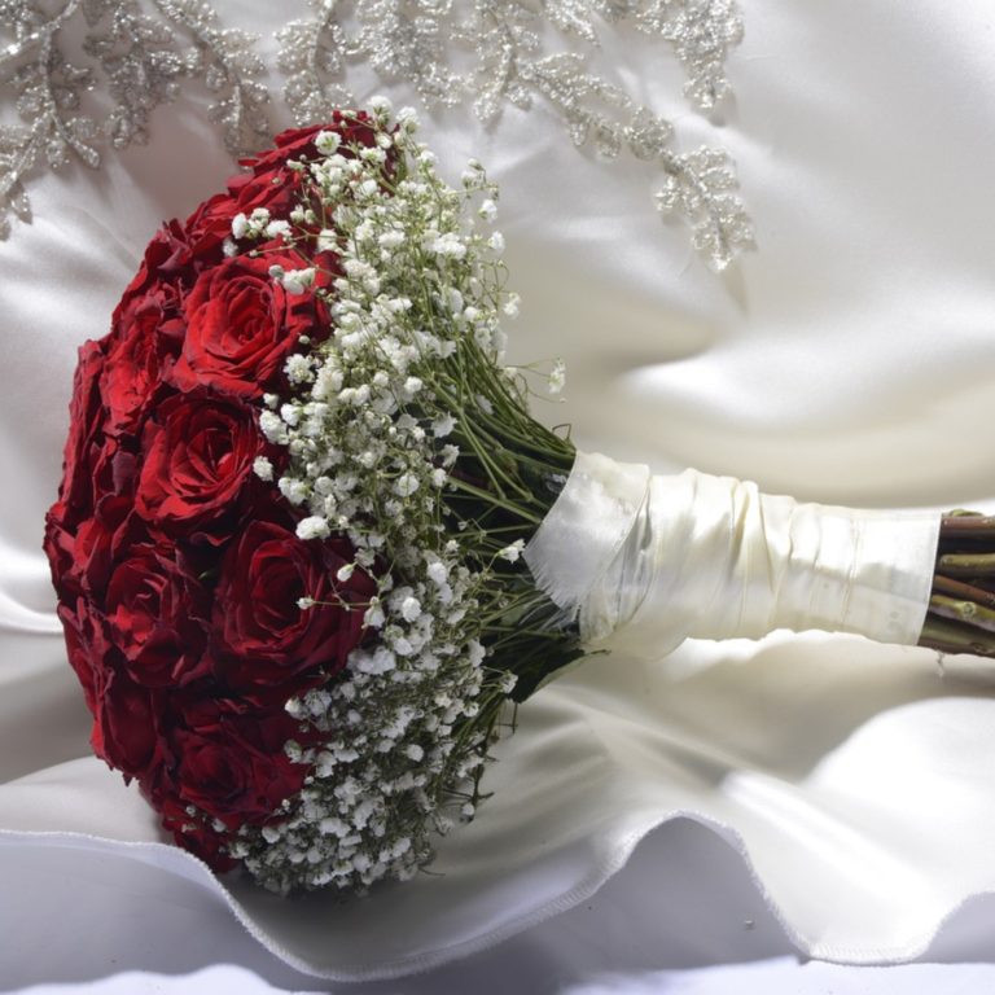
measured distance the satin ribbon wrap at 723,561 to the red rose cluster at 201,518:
196 mm
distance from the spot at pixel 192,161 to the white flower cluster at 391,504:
234 mm
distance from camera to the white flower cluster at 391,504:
536 mm
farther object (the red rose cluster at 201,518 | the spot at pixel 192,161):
The spot at pixel 192,161
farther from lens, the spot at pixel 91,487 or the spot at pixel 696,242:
The spot at pixel 696,242
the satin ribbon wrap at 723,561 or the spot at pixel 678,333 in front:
The satin ribbon wrap at 723,561
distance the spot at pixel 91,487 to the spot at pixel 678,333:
266 mm
